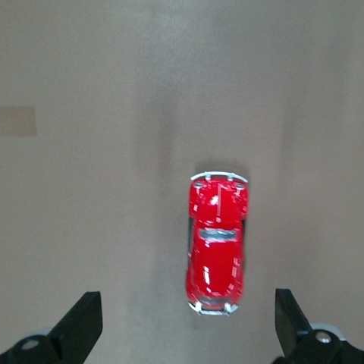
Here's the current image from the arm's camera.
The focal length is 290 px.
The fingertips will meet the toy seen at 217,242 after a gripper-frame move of 0.016 m right, 0.016 m up and 0.050 m forward.
